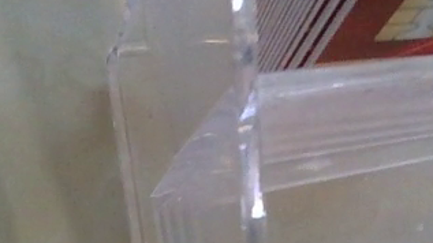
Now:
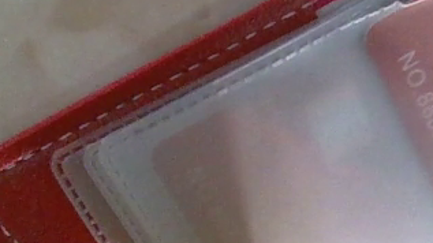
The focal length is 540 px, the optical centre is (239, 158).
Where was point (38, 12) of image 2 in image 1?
out of view
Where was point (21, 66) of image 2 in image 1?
out of view
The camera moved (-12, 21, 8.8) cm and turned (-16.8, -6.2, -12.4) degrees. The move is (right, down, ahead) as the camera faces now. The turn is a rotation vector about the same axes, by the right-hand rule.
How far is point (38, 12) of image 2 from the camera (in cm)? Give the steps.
Match in image 1: out of view, so can't triangulate
Depth by eye ≈ 7.3 cm
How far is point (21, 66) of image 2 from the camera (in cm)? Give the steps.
Match in image 1: out of view, so can't triangulate
Depth by eye ≈ 7.5 cm
